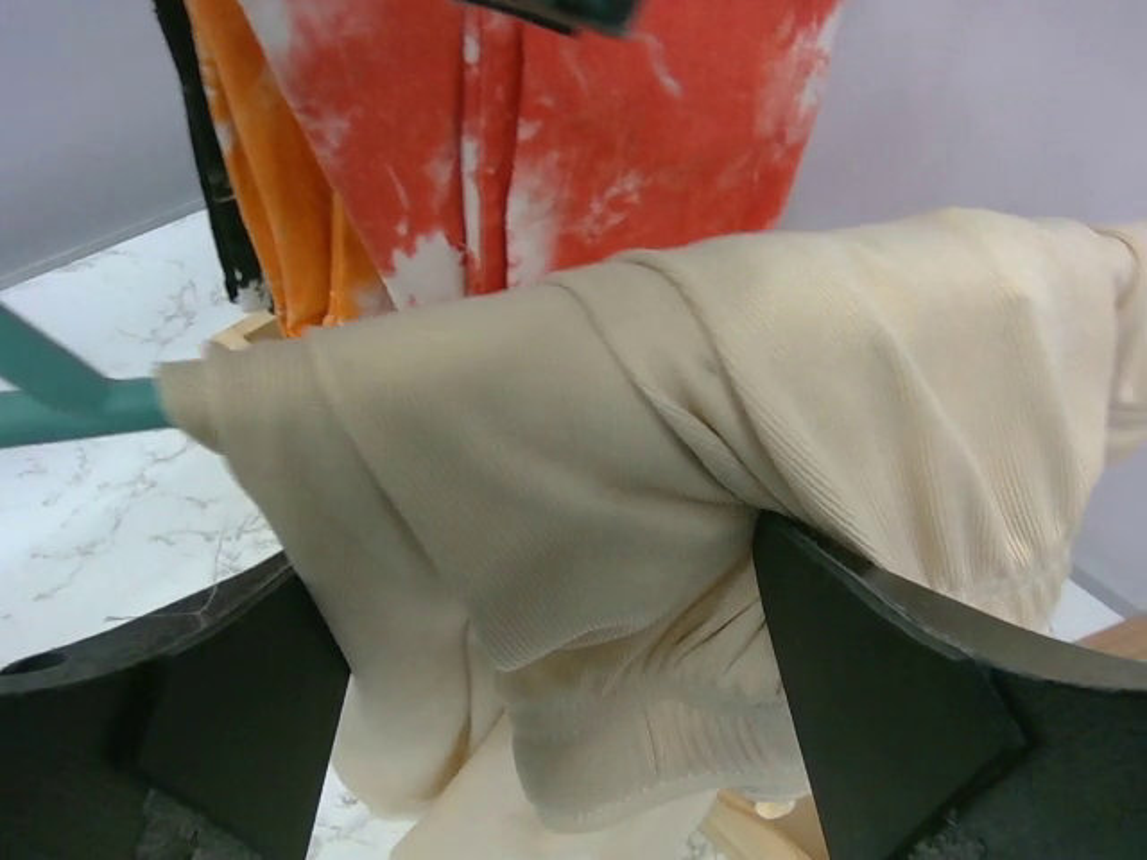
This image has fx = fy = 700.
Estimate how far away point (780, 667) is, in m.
0.132
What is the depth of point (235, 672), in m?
0.089
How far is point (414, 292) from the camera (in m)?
0.282
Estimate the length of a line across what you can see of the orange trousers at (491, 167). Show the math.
Real size ≈ 25.6 cm
Edges: (228, 167), (796, 167)
Apparent size = 796 − 228 = 568 px
